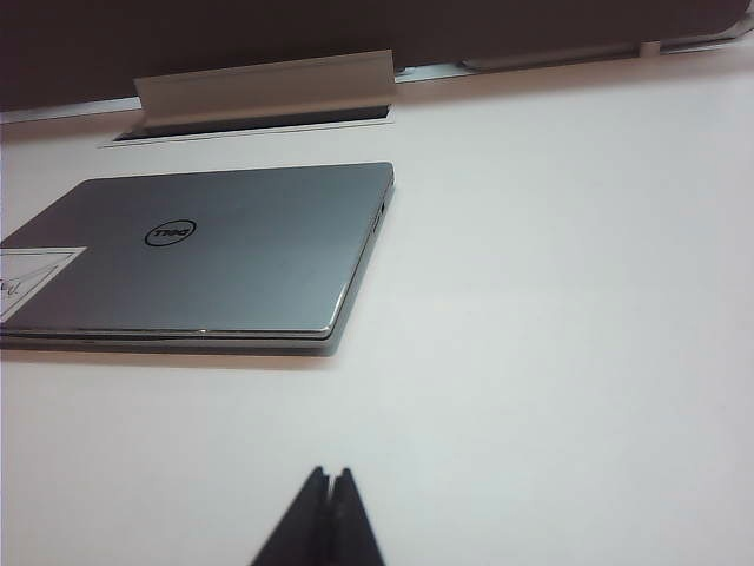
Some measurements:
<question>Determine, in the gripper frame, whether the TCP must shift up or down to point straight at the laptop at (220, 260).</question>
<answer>down</answer>
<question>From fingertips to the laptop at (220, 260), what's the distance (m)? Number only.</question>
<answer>0.308</answer>
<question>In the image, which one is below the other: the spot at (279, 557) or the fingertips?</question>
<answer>the spot at (279, 557)</answer>
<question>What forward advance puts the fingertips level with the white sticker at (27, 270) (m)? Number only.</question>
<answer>0.285</answer>
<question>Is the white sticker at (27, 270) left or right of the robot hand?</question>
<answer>left</answer>
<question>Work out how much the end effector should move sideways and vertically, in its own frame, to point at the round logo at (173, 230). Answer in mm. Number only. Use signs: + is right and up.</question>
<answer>-165, -108</answer>
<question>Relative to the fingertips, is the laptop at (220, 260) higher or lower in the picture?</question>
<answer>higher</answer>
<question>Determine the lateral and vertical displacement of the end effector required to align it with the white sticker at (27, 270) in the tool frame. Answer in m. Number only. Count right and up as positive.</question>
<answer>-0.267, -0.125</answer>
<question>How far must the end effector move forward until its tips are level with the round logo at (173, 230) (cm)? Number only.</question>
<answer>32.1</answer>
